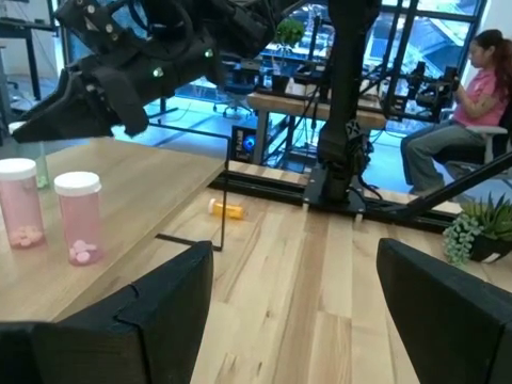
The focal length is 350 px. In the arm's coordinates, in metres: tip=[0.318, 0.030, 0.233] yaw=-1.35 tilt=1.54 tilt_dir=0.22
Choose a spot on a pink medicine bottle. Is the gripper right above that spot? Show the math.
Pink medicine bottle: pixel (76, 185)
Going straight down, the gripper lands: below the image
Error right in the image ≈ -0.129 m
Error up in the image ≈ 0.114 m
Image right, in the arm's axes = (cos(yaw), sin(yaw)) = (cos(-1.35), sin(-1.35)) = (0.219, -0.976)
Image up, in the arm's axes = (-sin(yaw), cos(yaw)) = (0.976, 0.219)
Move = error right × image right + error up × image up = -0.129 × (0.219, -0.976) + 0.114 × (0.976, 0.219) = (0.083, 0.151) m
Target = tip + move = (0.318, 0.030) + (0.083, 0.151) = (0.401, 0.181) m
Distance to move = √(0.083² + 0.151²) = 0.172 m
Lined up (within 0.02 m)? 0.172 ≥ 0.02, so no
